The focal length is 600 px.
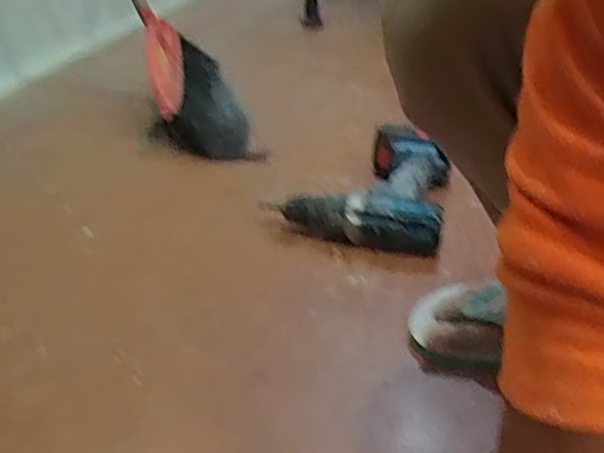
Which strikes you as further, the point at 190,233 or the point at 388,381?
the point at 190,233

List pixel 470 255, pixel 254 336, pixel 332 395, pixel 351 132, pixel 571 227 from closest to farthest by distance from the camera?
pixel 571 227, pixel 332 395, pixel 254 336, pixel 470 255, pixel 351 132

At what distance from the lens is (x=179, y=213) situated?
0.827 meters

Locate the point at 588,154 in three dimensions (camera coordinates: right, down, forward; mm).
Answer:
(86, -22, 171)

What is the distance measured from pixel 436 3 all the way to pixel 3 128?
2.652 feet

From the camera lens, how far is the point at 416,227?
0.691 m

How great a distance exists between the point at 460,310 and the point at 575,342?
0.400 meters

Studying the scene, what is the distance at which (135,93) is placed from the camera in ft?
3.702

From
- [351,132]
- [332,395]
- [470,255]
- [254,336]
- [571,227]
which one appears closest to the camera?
[571,227]

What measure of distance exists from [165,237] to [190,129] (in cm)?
20.3

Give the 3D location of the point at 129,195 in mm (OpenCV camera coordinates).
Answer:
(-227, -40, 860)

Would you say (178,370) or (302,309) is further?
(302,309)

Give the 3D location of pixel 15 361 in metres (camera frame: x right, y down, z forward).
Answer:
(-0.247, 0.120, 0.569)

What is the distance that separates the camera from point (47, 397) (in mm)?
544

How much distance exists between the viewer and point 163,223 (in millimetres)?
804

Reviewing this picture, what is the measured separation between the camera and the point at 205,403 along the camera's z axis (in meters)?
0.548

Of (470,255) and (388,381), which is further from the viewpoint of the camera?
(470,255)

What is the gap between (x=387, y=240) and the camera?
0.710 m

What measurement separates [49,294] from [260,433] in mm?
267

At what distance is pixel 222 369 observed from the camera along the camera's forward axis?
1.911 ft

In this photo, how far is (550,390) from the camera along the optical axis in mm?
187

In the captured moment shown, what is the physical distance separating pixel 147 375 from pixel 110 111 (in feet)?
2.020
